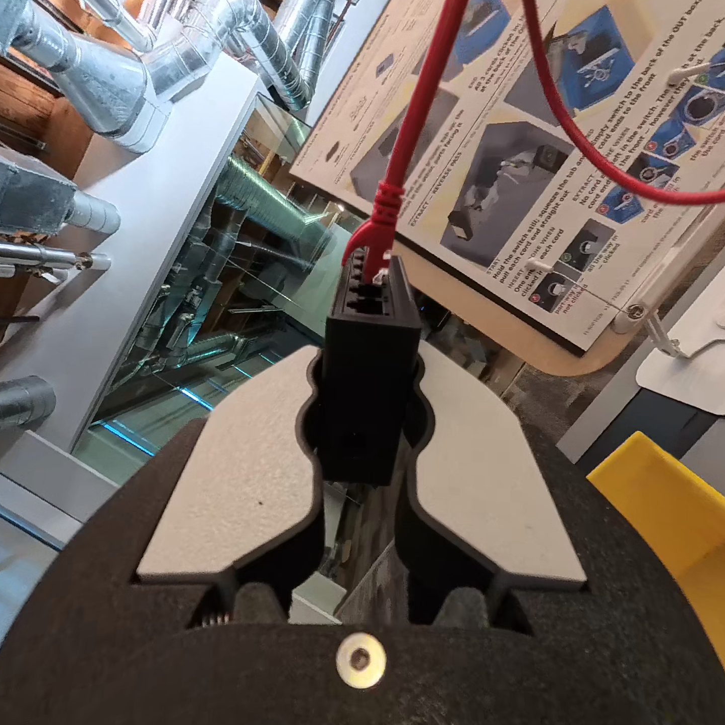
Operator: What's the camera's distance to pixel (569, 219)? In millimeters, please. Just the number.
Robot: 351
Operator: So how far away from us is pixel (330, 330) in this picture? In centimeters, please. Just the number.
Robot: 10.4
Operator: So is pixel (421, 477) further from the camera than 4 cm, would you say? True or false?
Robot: true
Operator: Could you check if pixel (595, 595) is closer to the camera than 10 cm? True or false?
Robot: true
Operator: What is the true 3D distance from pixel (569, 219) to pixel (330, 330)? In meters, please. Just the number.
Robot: 0.330
